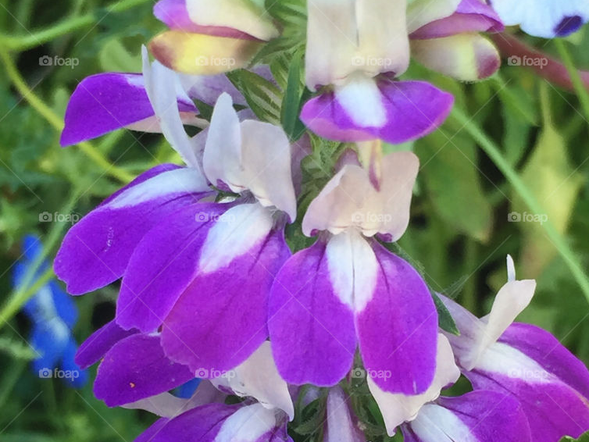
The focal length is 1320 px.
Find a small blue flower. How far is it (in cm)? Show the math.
Pixel: (48, 320)
Edges: (23, 237), (70, 384)
Size in pixels = sqrt((70 - 23)^2 + (384 - 237)^2) = 154 px
Real size ≈ 1.8 cm
Distance from the camera = focal length * real size / size in pixels = 1320 * 1.8 / 154 = 15.4 cm
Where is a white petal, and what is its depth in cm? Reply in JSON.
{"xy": [414, 404], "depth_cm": 9.2}
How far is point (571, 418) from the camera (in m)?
0.098
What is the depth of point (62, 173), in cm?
14.1
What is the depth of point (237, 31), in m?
0.087
